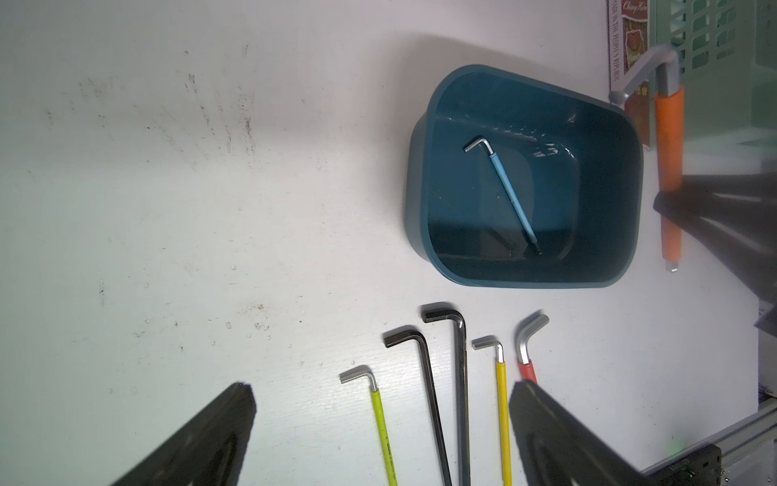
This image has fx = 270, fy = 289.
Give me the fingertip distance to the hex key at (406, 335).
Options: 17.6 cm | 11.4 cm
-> 17.6 cm
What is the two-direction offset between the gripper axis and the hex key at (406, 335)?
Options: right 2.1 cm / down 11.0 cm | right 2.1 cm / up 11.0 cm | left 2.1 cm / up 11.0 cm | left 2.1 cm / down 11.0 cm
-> right 2.1 cm / down 11.0 cm
